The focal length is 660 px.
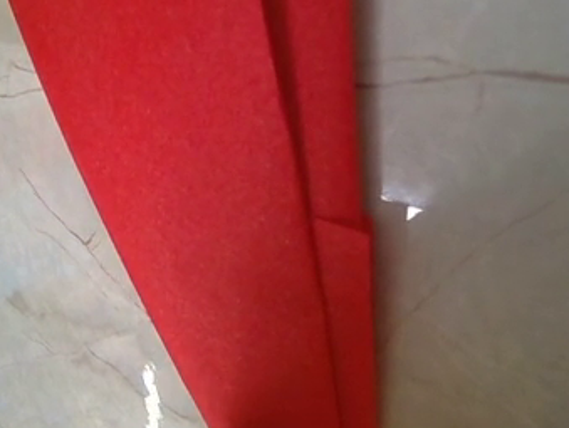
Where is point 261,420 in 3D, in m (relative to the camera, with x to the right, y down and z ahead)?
(-0.003, 0.027, 0.084)

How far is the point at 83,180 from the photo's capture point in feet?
0.30

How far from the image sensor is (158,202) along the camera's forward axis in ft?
0.26

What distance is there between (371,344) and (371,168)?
1.9cm

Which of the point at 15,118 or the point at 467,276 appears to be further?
the point at 15,118

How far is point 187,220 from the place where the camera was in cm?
7.8

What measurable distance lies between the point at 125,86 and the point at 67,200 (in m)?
0.03

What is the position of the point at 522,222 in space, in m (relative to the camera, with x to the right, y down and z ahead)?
(0.019, 0.001, 0.055)

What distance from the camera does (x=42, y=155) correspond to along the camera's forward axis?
0.09 m

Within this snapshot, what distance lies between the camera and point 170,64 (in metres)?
0.07

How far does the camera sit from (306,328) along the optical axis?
73 mm

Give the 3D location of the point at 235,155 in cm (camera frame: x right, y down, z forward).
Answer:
(-0.5, -0.6, 6.9)

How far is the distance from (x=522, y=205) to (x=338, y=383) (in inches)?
1.21

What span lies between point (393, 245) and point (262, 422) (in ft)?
0.11

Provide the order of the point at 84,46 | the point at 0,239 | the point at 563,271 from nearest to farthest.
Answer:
the point at 563,271 < the point at 84,46 < the point at 0,239

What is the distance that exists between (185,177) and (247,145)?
11mm

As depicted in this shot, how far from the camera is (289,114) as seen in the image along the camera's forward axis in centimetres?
6.4

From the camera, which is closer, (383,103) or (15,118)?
(383,103)

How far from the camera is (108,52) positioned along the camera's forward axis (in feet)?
0.25

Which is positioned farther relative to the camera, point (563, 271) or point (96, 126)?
point (96, 126)

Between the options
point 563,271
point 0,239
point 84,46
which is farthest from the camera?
point 0,239

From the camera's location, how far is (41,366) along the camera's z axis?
123 millimetres
